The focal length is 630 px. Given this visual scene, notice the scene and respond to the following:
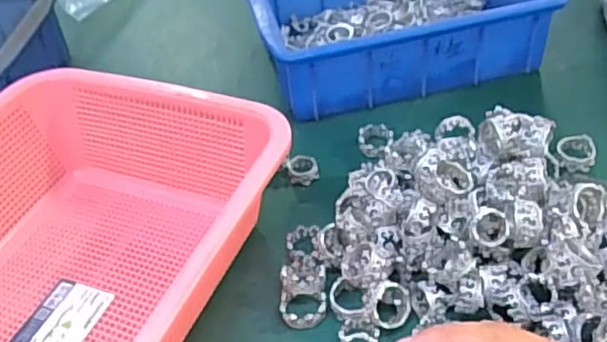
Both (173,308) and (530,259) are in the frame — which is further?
(530,259)

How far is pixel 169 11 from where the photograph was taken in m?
0.686

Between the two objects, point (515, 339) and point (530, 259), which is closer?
point (515, 339)

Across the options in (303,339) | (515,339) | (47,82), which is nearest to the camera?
(515,339)

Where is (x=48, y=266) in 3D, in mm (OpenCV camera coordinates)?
(-175, 65, 429)

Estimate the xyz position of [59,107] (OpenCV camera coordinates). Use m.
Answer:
(-0.183, -0.047, 0.469)

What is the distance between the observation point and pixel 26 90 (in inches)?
17.85

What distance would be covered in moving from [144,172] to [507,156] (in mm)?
263

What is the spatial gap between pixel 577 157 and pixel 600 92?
0.312ft

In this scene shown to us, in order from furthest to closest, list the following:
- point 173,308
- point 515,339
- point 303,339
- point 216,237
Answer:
point 303,339, point 216,237, point 173,308, point 515,339

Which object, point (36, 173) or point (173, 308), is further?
point (36, 173)

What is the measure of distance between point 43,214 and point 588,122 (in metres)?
0.421

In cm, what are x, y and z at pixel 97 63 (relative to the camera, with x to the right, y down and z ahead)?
(-20.5, -10.7, 62.5)

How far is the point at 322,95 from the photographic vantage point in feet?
1.655

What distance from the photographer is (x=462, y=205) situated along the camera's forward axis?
1.250 ft

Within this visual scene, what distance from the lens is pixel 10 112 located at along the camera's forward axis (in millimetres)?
449

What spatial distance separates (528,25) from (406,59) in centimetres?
10.1

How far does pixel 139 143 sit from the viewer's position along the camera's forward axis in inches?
18.36

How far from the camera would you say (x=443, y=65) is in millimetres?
516

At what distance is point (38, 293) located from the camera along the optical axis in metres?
0.414

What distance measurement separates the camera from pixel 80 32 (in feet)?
2.097

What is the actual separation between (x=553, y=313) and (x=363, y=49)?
0.237 metres

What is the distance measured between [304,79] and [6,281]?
25.7 cm
